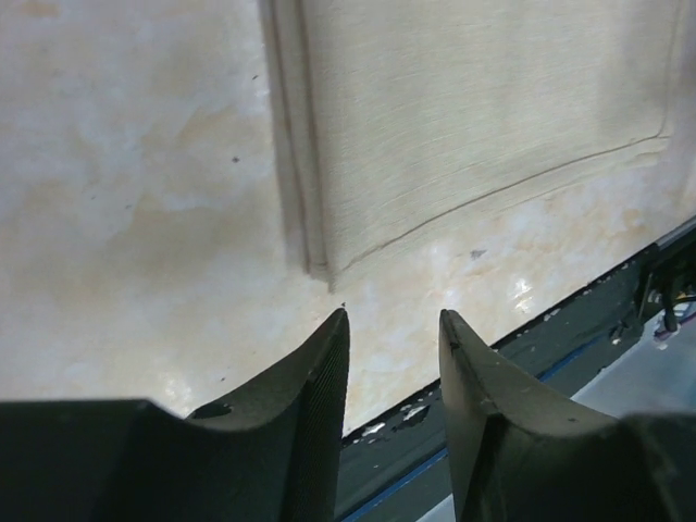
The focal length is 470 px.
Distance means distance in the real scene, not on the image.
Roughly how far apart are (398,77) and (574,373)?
315 millimetres

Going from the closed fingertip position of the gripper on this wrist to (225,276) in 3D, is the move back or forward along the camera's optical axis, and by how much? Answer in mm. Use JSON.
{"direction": "forward", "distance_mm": 32}

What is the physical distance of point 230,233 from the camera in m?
0.174

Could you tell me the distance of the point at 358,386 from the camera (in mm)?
249

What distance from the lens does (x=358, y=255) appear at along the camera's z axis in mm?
210

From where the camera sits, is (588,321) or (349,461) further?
(588,321)

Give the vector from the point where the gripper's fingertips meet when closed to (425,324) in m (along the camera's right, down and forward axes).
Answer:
(0.028, 0.016, 0.109)

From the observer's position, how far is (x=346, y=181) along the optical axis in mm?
190

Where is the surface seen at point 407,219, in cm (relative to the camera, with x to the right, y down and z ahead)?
(2.8, -1.9, 21.6)

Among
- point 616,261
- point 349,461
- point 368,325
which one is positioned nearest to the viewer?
point 368,325

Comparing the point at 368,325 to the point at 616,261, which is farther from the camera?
the point at 616,261

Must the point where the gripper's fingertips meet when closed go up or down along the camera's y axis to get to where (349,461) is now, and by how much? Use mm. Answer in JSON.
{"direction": "down", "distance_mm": 95}

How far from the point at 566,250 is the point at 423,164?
0.156 m

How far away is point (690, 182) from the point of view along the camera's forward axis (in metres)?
0.373

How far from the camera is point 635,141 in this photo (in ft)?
0.975

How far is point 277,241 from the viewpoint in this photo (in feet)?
0.607

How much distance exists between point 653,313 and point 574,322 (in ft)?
0.423

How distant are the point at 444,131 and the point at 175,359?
0.145 meters

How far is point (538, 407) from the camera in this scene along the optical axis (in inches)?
2.82

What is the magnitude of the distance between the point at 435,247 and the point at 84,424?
0.689ft

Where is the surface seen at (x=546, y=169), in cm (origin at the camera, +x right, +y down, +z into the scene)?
(11.2, -5.2, 25.5)

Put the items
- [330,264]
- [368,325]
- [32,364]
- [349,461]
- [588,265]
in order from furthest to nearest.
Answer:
[588,265]
[349,461]
[368,325]
[330,264]
[32,364]

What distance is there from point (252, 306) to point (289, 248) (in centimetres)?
2.7

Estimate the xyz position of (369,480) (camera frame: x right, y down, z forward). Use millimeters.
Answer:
(13, 134, 286)

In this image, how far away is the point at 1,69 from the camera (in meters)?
0.124

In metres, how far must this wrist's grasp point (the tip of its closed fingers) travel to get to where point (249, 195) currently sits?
0.069

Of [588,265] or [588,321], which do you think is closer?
[588,265]
